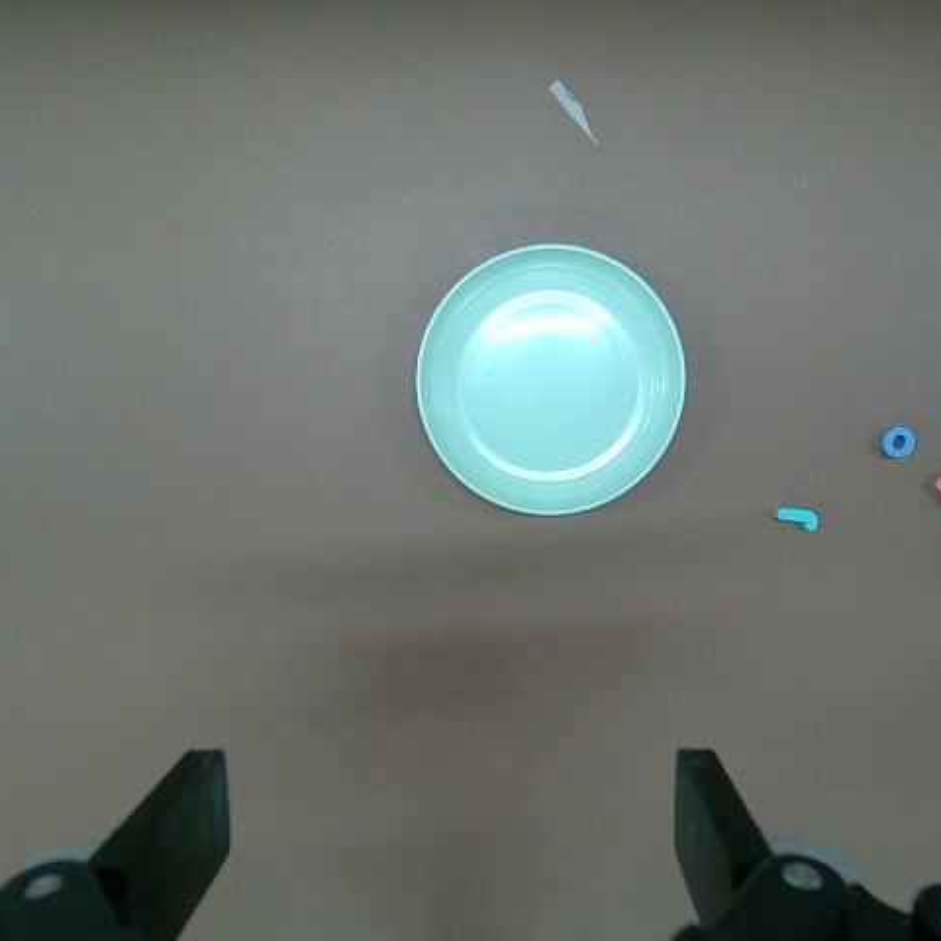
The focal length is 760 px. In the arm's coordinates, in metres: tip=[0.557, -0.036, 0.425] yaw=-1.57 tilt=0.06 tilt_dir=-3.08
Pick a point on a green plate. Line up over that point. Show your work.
Green plate: pixel (547, 379)
Spot straight below the gripper: (486, 481)
Error right in the image ≈ 0.047 m
Error up in the image ≈ 0.075 m
Image right, in the arm's axes = (cos(yaw), sin(yaw)) = (cos(-1.57), sin(-1.57)) = (0.001, -1.000)
Image up, in the arm's axes = (-sin(yaw), cos(yaw)) = (1.000, 0.001)
Move = error right × image right + error up × image up = 0.047 × (0.001, -1.000) + 0.075 × (1.000, 0.001) = (0.075, -0.047) m
Target = tip + move = (0.557, -0.036) + (0.075, -0.047) = (0.632, -0.083) m
Distance to move = √(0.075² + (-0.047)²) = 0.089 m
Lined up already (within 0.02 m)? 0.089 ≥ 0.02, so no
